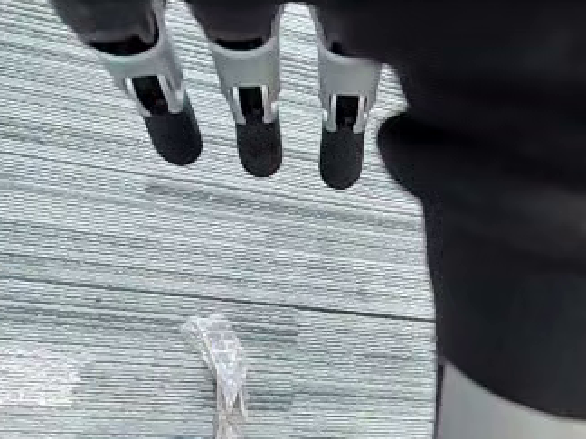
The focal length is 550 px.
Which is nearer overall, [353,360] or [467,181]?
[467,181]

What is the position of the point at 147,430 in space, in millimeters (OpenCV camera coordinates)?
(-143, 209, 532)

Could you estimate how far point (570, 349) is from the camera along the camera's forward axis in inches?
2.44

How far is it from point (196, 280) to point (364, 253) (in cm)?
18.8

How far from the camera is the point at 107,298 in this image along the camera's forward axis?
0.558m

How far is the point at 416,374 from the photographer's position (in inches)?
23.12

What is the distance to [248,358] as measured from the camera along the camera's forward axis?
1.849 feet

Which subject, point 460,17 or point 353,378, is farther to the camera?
point 353,378

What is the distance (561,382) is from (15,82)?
2.101ft

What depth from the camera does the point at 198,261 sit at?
0.582 meters

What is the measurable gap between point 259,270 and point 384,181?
0.595 ft

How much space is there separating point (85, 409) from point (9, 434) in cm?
6.6

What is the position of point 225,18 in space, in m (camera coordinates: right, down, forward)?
(-0.014, -0.043, 0.124)

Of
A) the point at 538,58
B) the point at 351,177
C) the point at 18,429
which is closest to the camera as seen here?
the point at 538,58

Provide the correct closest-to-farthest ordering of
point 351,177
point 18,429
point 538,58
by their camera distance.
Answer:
1. point 538,58
2. point 351,177
3. point 18,429

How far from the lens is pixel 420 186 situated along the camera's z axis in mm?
64

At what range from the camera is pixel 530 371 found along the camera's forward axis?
0.065 meters

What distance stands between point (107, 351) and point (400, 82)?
541 mm

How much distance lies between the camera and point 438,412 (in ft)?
0.259

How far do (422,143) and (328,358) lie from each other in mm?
541

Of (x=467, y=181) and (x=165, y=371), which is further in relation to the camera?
(x=165, y=371)

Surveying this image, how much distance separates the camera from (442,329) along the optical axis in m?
0.074

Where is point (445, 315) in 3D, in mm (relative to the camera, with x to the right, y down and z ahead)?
(21, 13, 73)
